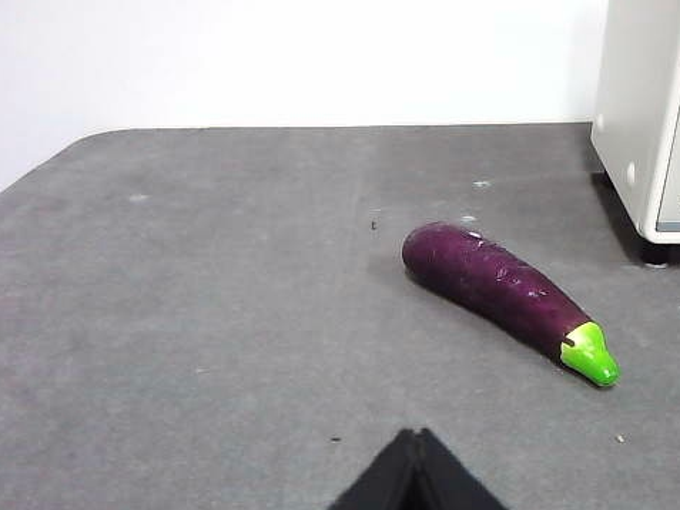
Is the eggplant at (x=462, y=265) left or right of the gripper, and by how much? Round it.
right 1 in
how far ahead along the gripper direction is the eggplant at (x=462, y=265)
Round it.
10 in
